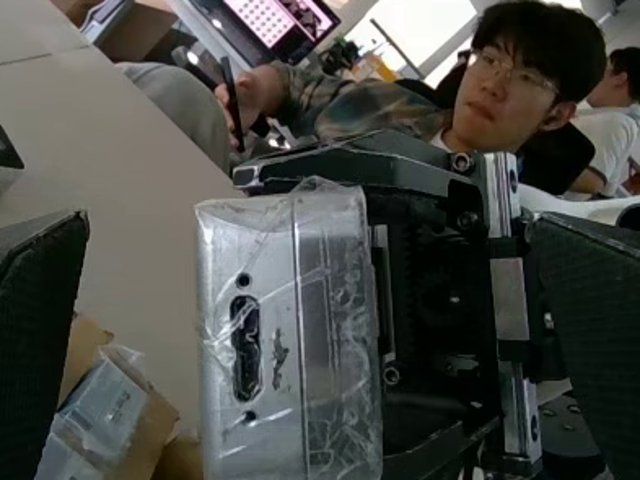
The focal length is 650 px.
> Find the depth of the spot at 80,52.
Roughly 620 mm
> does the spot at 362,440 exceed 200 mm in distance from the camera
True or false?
False
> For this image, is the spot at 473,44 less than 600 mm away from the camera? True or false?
False
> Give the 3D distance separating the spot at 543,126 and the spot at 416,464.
Roughly 922 mm
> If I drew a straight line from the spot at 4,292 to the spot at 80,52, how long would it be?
Roughly 621 mm
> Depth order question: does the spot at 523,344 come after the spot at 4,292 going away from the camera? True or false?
True
